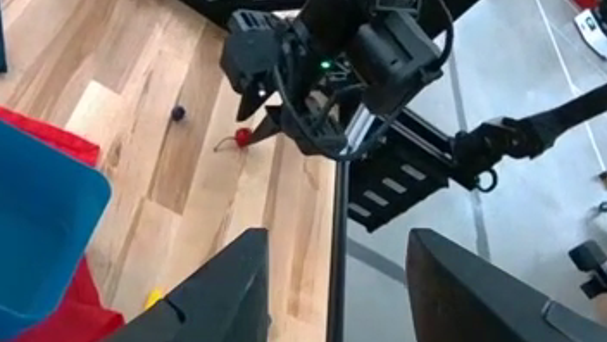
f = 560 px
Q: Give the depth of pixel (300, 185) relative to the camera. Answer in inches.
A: Around 27.0in
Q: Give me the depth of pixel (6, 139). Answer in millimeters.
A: Around 408mm
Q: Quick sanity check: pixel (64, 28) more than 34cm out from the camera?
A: Yep
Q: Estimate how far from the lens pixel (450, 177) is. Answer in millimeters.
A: Around 927mm
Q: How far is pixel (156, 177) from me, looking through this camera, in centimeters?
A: Around 55.2cm
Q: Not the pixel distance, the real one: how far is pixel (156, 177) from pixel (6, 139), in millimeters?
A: Around 165mm
